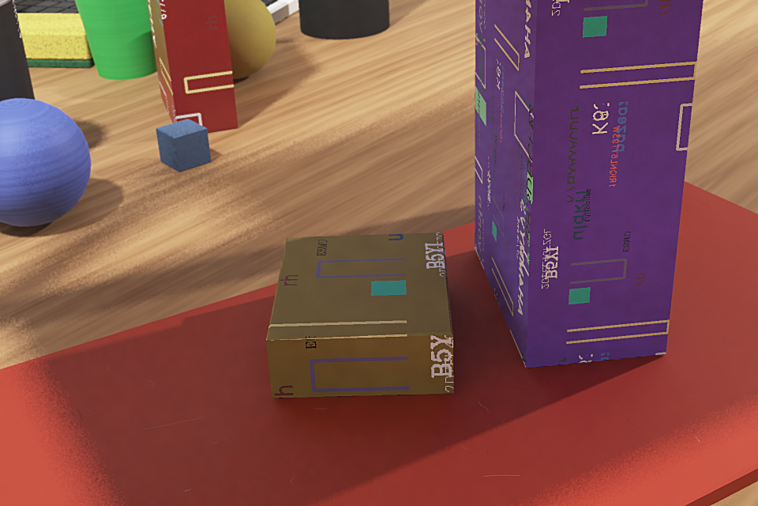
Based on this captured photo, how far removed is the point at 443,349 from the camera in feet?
1.241

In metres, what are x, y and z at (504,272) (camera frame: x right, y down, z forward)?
(0.052, 0.008, 0.424)

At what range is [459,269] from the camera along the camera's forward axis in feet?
1.553

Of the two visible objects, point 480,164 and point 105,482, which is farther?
point 480,164

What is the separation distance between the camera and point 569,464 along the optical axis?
349 millimetres

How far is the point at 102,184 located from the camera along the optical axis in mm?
593

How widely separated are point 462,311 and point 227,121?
0.914 ft

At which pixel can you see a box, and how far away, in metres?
(362, 317), 0.387 metres

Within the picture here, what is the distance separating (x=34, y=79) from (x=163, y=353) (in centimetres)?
43.0

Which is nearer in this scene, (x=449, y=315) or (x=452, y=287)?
(x=449, y=315)

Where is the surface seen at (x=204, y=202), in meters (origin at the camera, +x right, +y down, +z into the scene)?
(-0.096, -0.028, 0.566)

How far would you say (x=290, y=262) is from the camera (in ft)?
1.406

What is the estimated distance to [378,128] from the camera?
0.655 metres

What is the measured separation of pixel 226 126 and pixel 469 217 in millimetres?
202

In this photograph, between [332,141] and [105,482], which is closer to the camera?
[105,482]

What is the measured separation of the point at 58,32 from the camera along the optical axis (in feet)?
2.578

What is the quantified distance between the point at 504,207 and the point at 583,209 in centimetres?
4.8

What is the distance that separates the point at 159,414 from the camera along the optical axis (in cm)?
38.4
